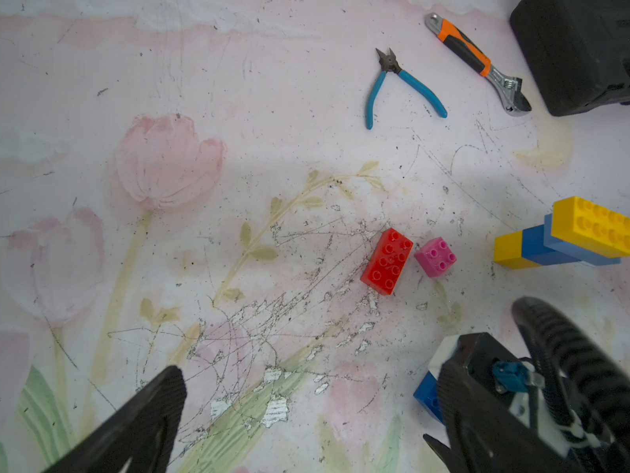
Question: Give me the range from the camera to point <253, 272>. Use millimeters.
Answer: ~279 millimeters

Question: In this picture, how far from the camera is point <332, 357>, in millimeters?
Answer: ~278 millimeters

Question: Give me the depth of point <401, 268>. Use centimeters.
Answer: ~29.4 centimeters

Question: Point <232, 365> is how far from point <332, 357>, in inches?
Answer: ~3.9 inches

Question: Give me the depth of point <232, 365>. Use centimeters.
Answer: ~25.8 centimeters

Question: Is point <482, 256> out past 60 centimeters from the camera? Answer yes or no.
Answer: no

